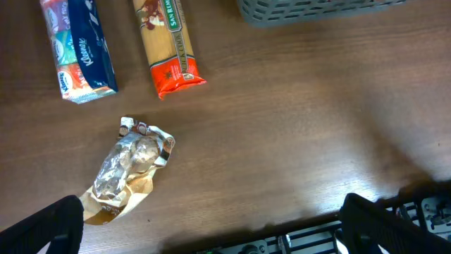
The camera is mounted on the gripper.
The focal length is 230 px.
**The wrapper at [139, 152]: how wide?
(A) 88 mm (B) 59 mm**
A

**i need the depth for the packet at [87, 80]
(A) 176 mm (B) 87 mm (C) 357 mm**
C

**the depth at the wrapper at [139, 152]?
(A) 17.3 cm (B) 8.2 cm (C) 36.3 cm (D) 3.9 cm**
C

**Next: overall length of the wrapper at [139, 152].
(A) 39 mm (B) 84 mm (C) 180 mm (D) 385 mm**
C

